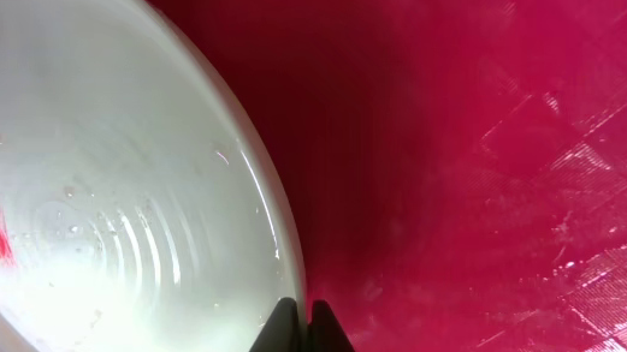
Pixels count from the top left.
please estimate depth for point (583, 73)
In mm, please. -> 71 mm
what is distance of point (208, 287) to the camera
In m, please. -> 0.112 m
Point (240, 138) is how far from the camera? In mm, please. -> 94 mm
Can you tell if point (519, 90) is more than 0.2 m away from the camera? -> no
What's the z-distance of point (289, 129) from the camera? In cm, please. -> 9.3 cm
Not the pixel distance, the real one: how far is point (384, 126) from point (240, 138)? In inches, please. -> 1.3 in
